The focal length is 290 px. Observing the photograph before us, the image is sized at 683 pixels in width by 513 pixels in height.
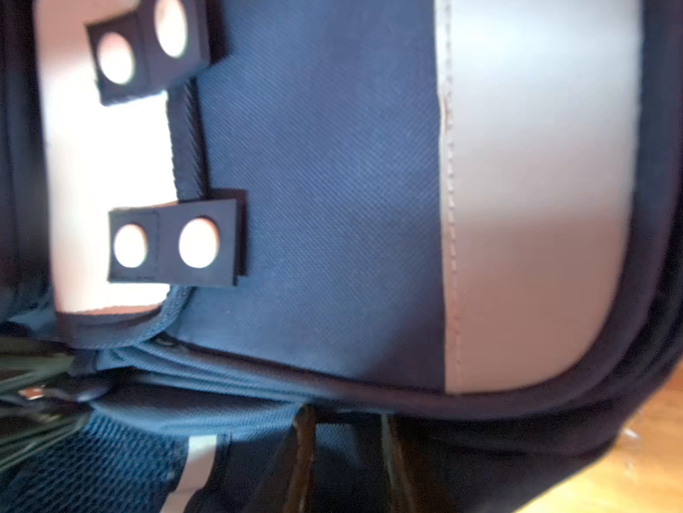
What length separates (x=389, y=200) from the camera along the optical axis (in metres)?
0.07

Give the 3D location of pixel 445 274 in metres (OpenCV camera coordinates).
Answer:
(0.027, 0.004, 0.076)

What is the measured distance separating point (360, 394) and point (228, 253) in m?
0.05

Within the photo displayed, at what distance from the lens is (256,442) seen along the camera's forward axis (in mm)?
106

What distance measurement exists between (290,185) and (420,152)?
0.04 meters

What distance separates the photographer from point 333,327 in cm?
8.6

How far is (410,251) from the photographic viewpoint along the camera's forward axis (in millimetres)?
76

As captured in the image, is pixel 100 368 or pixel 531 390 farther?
pixel 100 368

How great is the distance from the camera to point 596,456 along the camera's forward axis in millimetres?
77

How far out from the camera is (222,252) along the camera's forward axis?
0.282ft

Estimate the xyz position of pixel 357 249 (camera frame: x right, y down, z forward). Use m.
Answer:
(0.004, -0.002, 0.079)

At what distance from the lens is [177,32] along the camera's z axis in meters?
0.08

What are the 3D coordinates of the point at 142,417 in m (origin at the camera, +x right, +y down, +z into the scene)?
(-0.071, 0.054, 0.109)

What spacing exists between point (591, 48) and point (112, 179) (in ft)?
0.44

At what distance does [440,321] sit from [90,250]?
0.12 meters

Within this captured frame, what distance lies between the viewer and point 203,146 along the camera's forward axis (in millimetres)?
90

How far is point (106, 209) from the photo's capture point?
0.10 m

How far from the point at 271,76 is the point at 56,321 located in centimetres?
12.5

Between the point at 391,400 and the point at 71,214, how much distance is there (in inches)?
5.00

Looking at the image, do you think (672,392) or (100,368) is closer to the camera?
(672,392)
